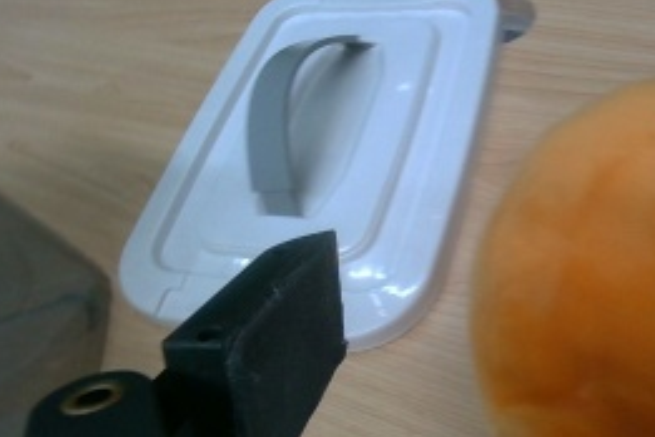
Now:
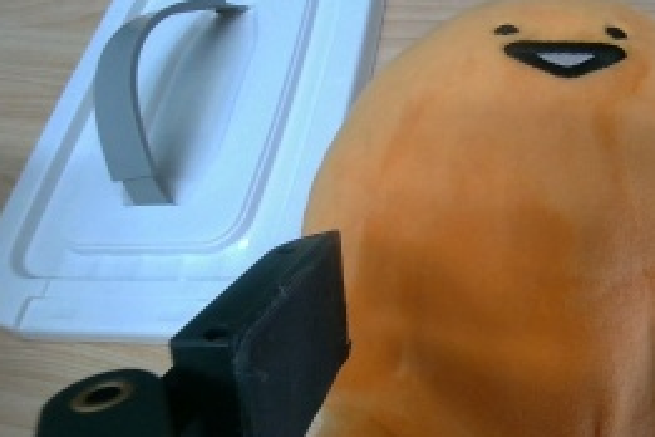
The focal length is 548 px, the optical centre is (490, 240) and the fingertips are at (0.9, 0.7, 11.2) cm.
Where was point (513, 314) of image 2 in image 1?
out of view
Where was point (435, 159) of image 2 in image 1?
[631, 216]
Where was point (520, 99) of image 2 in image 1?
out of view
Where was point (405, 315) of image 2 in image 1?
[595, 345]
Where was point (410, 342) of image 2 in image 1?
[597, 369]
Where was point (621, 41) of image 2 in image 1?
out of view
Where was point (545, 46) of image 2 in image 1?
out of view
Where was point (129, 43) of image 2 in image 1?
[286, 68]
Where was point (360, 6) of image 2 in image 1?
[480, 54]
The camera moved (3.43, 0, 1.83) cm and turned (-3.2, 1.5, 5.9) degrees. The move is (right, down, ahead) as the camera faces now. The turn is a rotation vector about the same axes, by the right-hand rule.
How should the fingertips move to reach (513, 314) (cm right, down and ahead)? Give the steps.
Same point in image 1: out of view, so can't triangulate
Estimated depth ≈ 9.2 cm
Right of the camera = (x - centre x) * depth / focal length = (513 - 490) * 9.2 / 548 = 0.4 cm
Down from the camera = (y - centre y) * depth / focal length = (314 - 240) * 9.2 / 548 = 1.2 cm
From the fingertips = (right, down, depth) - fingertips = (0.4, 1.2, 9.2) - (0.9, 0.7, 11.2) = (-0.5, 0.5, -2.0) cm
Between the fingers? yes
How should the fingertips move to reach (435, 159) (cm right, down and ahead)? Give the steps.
Same point in image 1: (631, 216)
Lens distortion: small
With the camera's turn undone = (631, 216) rotated by (3.2, -1.5, -5.9) degrees = (612, 172)
Parallax in x = 612 - 435 = 177 px
Pixels from centre = 612 - 490 = 122 px
Depth = (focal length * move right - pixels from centre * move ahead) / parallax = (548 * 3.43 - 122 * 1.83) / 177 = (1879.64 - 223.26) / 177 = 1656.38 / 177 = 9.4 cm
Right of the camera = (x - centre x) * depth / focal length = (435 - 490) * 9.4 / 548 = -0.9 cm
Down from the camera = (y - centre y) * depth / focal length = (159 - 240) * 9.4 / 548 = -1.4 cm
From the fingertips = (right, down, depth) - fingertips = (-0.9, -1.4, 9.4) - (0.9, 0.7, 11.2) = (-1.8, -2.1, -1.8) cm
Between the fingers? no
